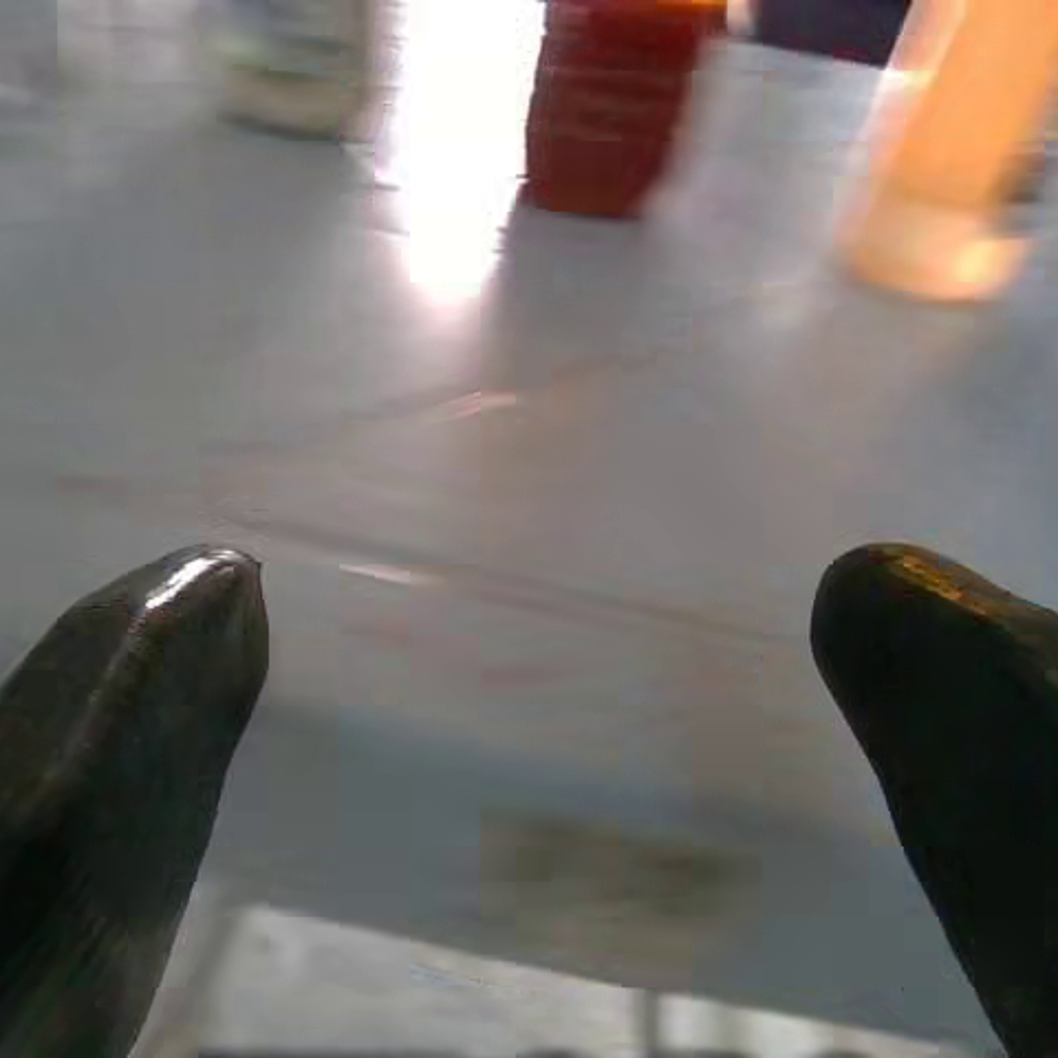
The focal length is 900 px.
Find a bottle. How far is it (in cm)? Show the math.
Location: (620, 60)
Edge pixels: (535, 88), (683, 114)
Size in the image = √((683 − 535)² + (114 − 88)²) = 150 px
Actual size ≈ 4.5 cm
Depth = focal length × actual size ÷ size in the image = 900 × 4.5 ÷ 150 = 27.0 cm
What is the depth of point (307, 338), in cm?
18.9
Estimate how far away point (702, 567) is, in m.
0.147
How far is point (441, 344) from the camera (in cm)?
19.7
